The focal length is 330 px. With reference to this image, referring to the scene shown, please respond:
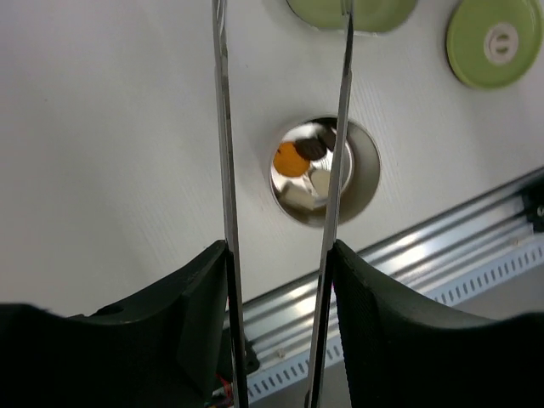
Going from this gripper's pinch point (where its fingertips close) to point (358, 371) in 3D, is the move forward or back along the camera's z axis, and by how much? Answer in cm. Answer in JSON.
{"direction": "back", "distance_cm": 5.3}

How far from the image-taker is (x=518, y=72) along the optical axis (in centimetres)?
39.1

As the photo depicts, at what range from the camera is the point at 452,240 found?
0.44m

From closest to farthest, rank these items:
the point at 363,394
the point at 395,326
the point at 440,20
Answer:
1. the point at 395,326
2. the point at 363,394
3. the point at 440,20

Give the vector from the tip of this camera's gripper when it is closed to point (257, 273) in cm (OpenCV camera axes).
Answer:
(-2.4, 6.6, 26.4)

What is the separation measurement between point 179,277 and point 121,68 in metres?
0.32

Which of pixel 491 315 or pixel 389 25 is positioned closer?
pixel 389 25

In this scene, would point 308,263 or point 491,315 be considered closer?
point 308,263

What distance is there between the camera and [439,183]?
0.42m

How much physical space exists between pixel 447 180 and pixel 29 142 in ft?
1.59

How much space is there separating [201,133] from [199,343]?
0.988ft

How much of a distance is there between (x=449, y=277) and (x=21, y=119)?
0.55m

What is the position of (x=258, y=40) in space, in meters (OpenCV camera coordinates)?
(-0.019, -0.175, 0.353)

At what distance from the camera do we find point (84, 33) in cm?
32.8

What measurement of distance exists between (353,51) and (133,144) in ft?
0.87

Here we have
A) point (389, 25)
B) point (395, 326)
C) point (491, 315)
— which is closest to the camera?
point (395, 326)

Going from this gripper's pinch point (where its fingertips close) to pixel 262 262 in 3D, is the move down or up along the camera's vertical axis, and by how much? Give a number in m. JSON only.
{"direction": "down", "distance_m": 0.052}

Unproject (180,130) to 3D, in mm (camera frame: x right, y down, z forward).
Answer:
(-105, -81, 363)

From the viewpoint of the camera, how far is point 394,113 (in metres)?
0.39

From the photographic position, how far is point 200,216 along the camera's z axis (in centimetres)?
38.8

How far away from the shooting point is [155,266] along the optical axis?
1.290 ft

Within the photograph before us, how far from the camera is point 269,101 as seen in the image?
1.212ft

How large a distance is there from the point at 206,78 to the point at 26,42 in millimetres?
176

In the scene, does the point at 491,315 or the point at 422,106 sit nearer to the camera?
the point at 422,106

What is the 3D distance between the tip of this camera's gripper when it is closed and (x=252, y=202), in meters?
0.25

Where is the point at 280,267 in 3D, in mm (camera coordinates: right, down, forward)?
(6, 79, 416)

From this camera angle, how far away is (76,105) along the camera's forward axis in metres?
0.34
